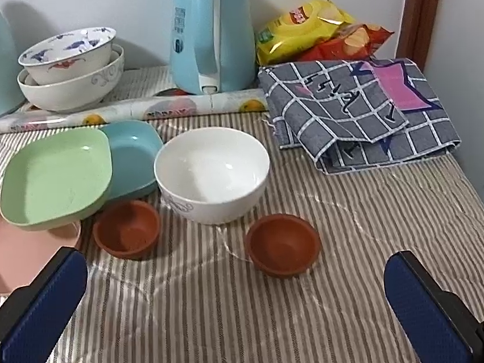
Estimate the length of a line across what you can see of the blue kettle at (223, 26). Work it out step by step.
Physical size ≈ 12.6 cm
Edge pixels: (172, 30), (252, 25)
Size in the image = √((252 − 172)² + (30 − 25)²) = 80 px
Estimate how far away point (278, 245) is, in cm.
34.4
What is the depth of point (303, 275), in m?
0.33
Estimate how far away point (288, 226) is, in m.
0.35
